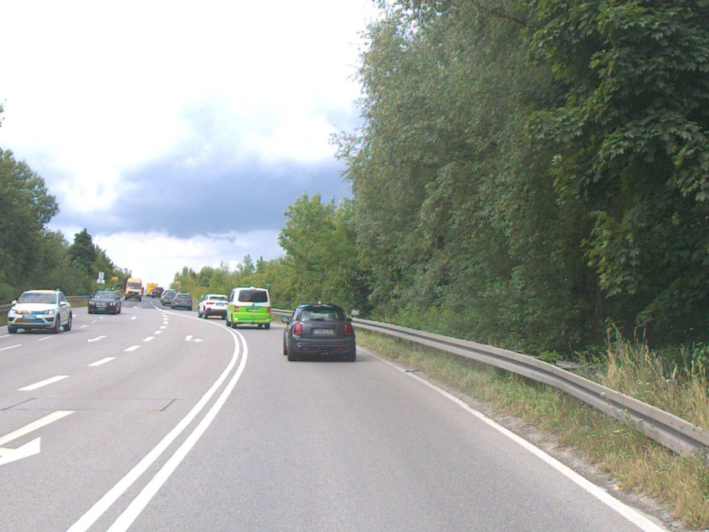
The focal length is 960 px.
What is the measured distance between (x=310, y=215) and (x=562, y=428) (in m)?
50.2

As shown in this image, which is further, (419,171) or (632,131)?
(419,171)

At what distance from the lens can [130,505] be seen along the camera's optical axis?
704cm

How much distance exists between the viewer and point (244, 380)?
1867 cm

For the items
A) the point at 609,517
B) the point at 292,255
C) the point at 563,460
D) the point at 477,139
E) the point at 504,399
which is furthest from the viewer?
the point at 292,255

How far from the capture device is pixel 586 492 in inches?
305

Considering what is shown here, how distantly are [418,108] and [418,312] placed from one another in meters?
18.9

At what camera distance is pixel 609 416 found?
33.2 feet

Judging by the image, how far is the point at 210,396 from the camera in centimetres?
1536

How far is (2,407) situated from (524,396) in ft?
24.5

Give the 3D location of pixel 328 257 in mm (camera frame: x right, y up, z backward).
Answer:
(-1394, 394, -51211)

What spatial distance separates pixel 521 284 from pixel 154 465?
13.6 meters

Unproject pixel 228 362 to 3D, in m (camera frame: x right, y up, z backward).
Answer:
(-3.21, -2.32, -24.28)

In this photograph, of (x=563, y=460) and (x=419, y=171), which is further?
(x=419, y=171)

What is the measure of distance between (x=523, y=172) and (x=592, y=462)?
11407mm

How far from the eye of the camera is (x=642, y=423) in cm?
900

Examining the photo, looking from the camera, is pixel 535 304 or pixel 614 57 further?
pixel 535 304

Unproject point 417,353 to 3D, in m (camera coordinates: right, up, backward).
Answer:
(1.63, -2.14, -24.55)

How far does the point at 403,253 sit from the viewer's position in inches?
1011

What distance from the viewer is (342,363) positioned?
80.0ft

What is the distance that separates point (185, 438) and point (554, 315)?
39.6 ft

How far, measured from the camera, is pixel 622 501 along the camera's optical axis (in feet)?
24.0

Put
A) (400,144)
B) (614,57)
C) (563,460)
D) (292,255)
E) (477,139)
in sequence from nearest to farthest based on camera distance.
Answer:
(563,460)
(614,57)
(477,139)
(400,144)
(292,255)
